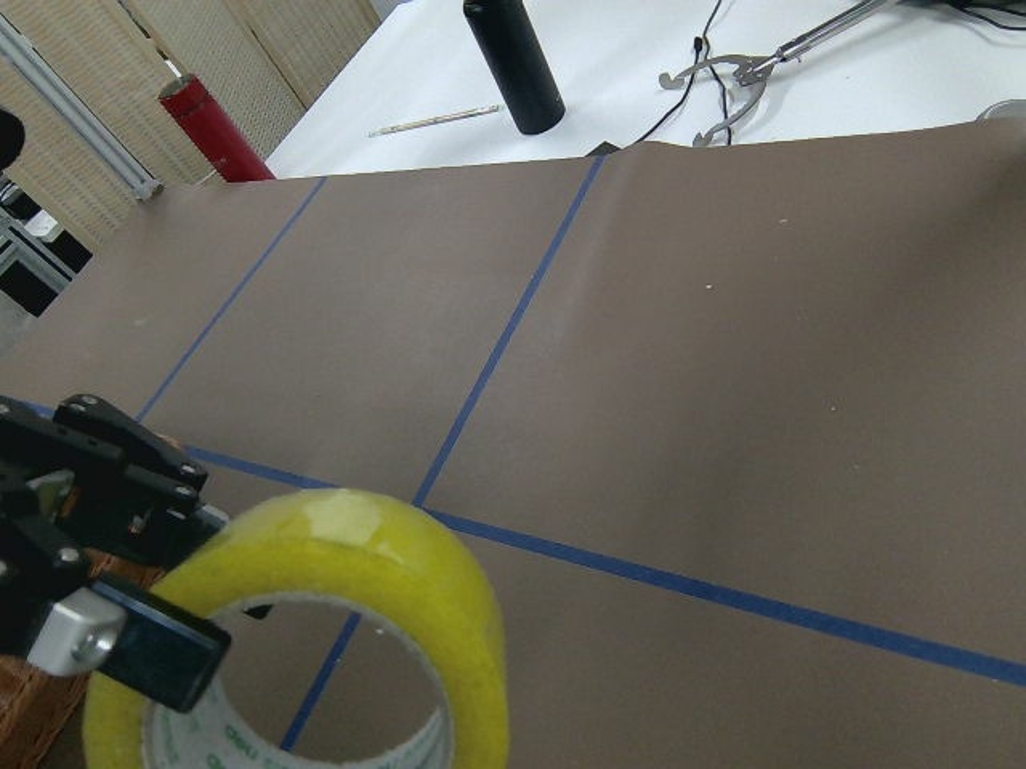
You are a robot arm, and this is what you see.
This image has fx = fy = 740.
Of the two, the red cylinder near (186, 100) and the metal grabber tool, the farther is the red cylinder.
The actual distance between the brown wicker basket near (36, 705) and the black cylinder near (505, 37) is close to 84.1 cm.
